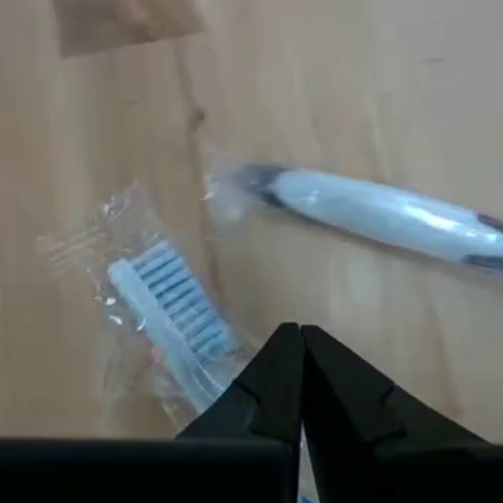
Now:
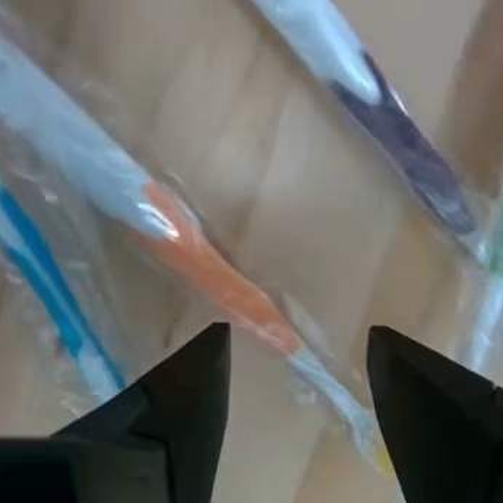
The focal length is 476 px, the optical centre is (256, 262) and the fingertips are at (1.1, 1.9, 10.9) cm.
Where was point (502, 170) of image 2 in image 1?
out of view
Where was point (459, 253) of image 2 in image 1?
out of view
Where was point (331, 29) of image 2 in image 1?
[440, 220]
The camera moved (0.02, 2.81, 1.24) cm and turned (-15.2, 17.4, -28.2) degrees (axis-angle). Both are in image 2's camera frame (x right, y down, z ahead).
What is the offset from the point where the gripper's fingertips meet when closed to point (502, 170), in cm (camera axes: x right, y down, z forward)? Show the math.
In image 1: out of view, so can't triangulate
Depth ≈ 13.6 cm
Right of the camera = (x − centre x) × depth ÷ focal length = (502 − 256) × 13.6 ÷ 476 = 7.0 cm
Down from the camera = (y − centre y) × depth ÷ focal length = (170 − 262) × 13.6 ÷ 476 = -2.6 cm
From the fingertips = (right, down, depth) − fingertips = (7.0, -2.6, 13.6) − (1.1, 1.9, 10.9) = (5.9, -4.5, 2.7) cm
Between the fingers? no
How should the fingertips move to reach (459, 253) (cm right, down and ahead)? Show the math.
In image 1: out of view, so can't triangulate
Depth ≈ 14.1 cm
Right of the camera = (x − centre x) × depth ÷ focal length = (459 − 256) × 14.1 ÷ 476 = 6.0 cm
Down from the camera = (y − centre y) × depth ÷ focal length = (253 − 262) × 14.1 ÷ 476 = -0.3 cm
From the fingertips = (right, down, depth) − fingertips = (6.0, -0.3, 14.1) − (1.1, 1.9, 10.9) = (4.9, -2.2, 3.2) cm
Between the fingers? no
